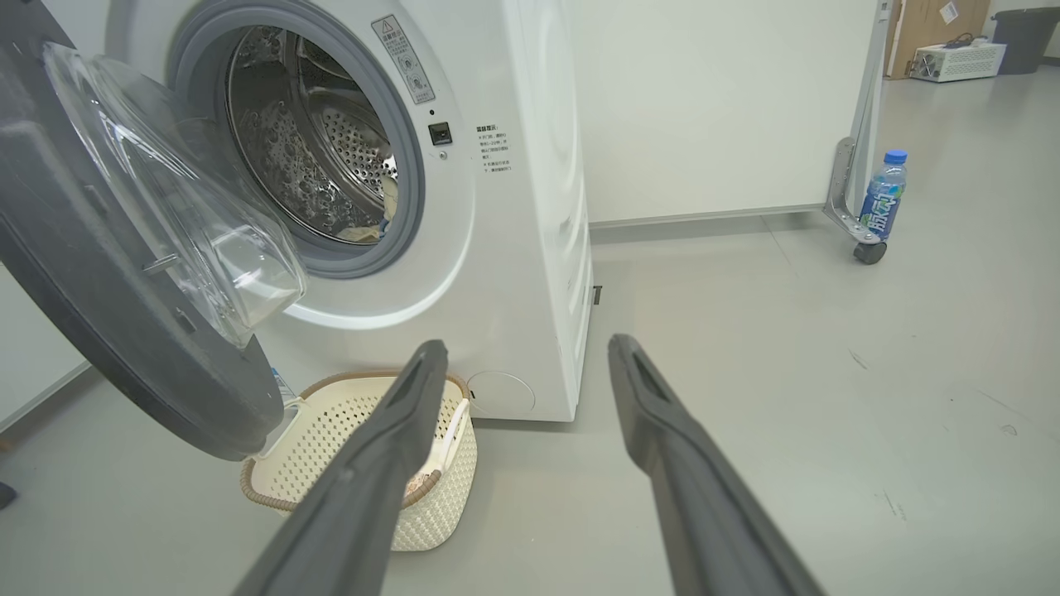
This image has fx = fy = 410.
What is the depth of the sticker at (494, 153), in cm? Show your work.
Actual span ~ 4.6 cm
Edge pixels: (491, 124), (497, 172)
Span in pixels = sqrt((497 - 491)**2 + (172 - 124)**2) = 48 px
Depth = focal length * actual span / span in pixels = 410 * 4.6 / 48 = 39.3 cm
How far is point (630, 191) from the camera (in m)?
1.046
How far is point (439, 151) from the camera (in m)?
0.435
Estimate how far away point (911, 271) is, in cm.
81.9
